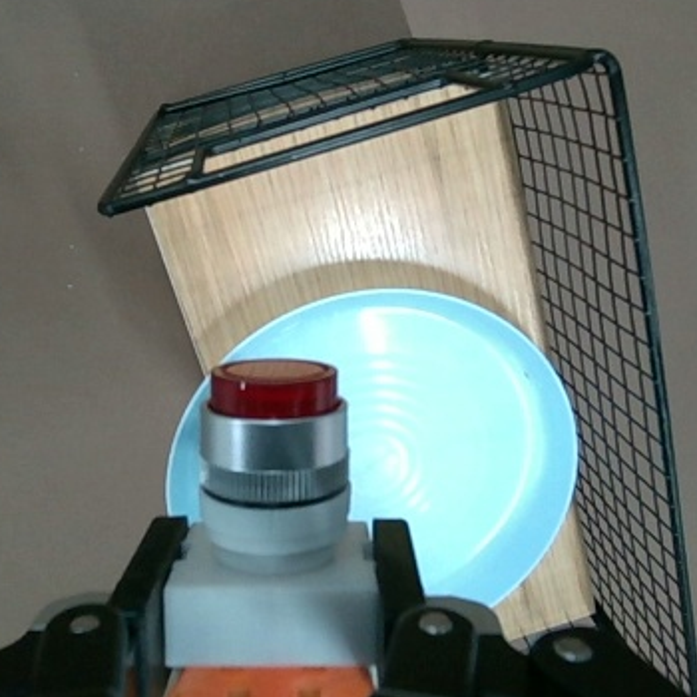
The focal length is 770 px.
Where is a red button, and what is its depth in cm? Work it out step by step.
Position in the image: (261, 387)
Opposite edges: (212, 389), (337, 389)
Apparent span = 337 − 212 = 125 px
Physical span ≈ 2.3 cm
Distance = focal length × physical span / apparent span = 770 × 2.3 / 125 = 14.2 cm
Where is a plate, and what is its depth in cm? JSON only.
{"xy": [461, 417], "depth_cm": 35.6}
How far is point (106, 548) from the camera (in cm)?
53.9
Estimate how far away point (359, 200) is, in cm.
32.0
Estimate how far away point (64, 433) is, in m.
0.508
